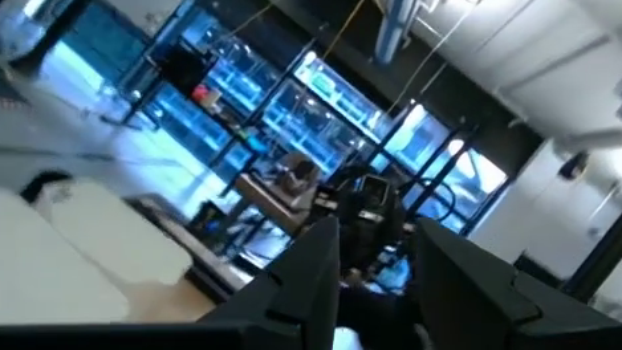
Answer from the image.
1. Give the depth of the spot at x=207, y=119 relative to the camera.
4.38 m
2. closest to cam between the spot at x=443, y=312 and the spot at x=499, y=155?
the spot at x=443, y=312
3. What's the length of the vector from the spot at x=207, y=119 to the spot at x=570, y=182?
3.55 m
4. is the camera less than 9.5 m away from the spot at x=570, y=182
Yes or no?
yes
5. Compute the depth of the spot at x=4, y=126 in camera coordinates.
2.70 m
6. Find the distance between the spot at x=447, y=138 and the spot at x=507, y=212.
0.91 m
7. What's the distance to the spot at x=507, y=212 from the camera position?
3.88 m
